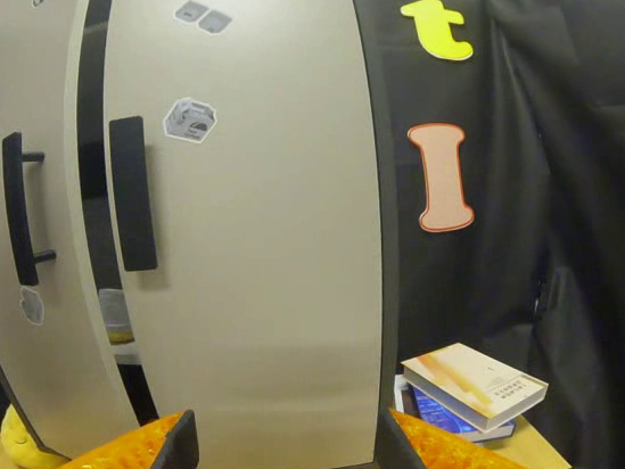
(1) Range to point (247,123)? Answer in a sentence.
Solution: Point (247,123) appears at a camera distance of 27.2 cm.
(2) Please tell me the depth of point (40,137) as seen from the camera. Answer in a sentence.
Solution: Measured from the camera, point (40,137) is 23.7 cm away.
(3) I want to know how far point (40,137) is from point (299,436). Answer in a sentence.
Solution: The real-world distance between point (40,137) and point (299,436) is approximately 40.1 cm.
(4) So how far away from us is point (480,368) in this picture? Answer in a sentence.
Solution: In camera coordinates, point (480,368) has a depth of 60.8 cm.
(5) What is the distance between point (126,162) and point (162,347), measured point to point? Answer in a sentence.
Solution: The direct distance between point (126,162) and point (162,347) works out to 17.4 cm.
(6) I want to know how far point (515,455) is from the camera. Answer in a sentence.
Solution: Point (515,455) lies at roughly 45.7 cm from the camera.
